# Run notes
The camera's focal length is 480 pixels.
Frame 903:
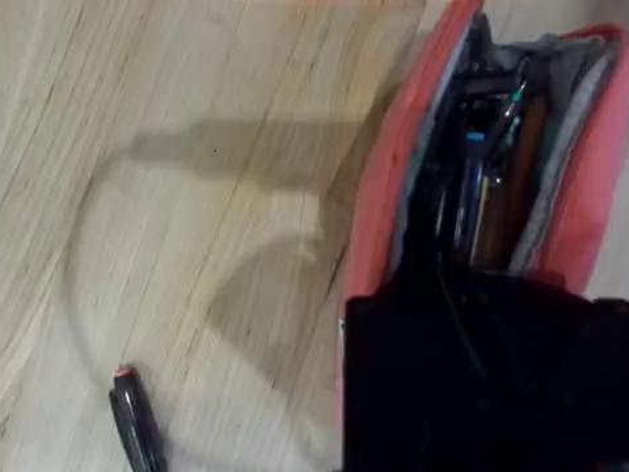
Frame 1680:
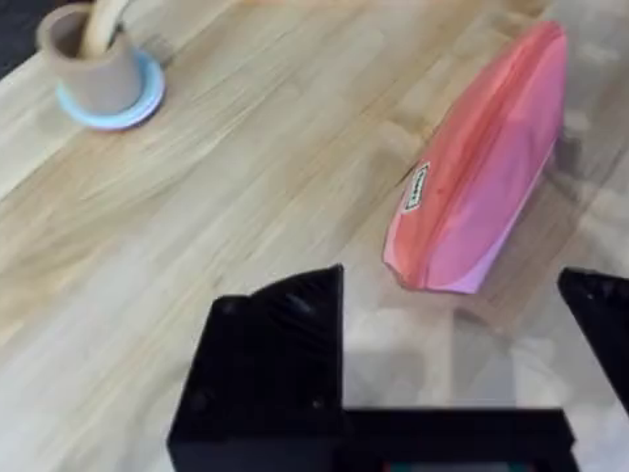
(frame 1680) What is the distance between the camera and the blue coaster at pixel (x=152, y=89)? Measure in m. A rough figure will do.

About 0.40 m from the camera.

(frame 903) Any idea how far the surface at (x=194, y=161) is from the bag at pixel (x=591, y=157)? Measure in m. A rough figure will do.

My estimate is 0.19 m.

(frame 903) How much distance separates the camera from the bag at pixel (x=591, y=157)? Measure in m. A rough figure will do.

Its depth is about 0.20 m.

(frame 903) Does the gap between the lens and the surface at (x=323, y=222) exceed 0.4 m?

No

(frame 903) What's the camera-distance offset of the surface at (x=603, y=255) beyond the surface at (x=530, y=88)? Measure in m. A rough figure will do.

Estimated 0.06 m.

